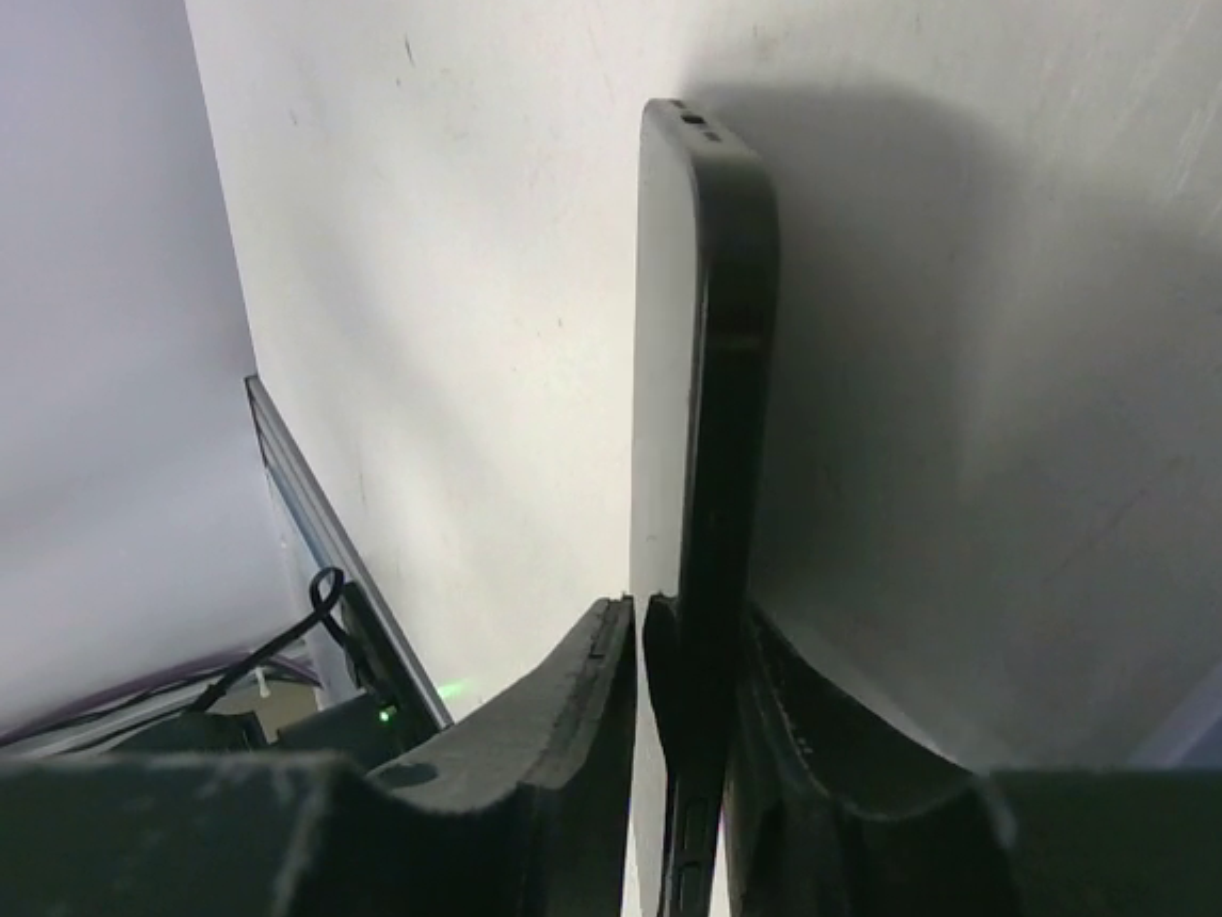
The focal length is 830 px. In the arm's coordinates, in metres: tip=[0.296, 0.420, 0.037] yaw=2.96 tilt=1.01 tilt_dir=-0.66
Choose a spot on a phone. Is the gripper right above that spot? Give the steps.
Phone: pixel (709, 207)
Where the gripper would land: (731, 590)
Gap right in the image ~ 0.034 m (as if seen from straight overhead; perspective puts the point's pixel left of the landing spot)
Gap up in the image ~ 0.073 m
Image right, in the arm's axes = (cos(yaw), sin(yaw)) = (cos(2.96), sin(2.96)) = (-0.984, 0.181)
Image up, in the arm's axes = (-sin(yaw), cos(yaw)) = (-0.181, -0.984)
Move = gap right * image right + gap up * image up = 0.034 * (-0.984, 0.181) + 0.073 * (-0.181, -0.984) = (-0.047, -0.066) m
New position = tip + move = (0.296, 0.420) + (-0.047, -0.066) = (0.249, 0.354) m
Distance to move = sqrt((-0.047)**2 + (-0.066)**2) = 0.081 m
Lined up (within 0.02 m)? 0.081 >= 0.02, so no
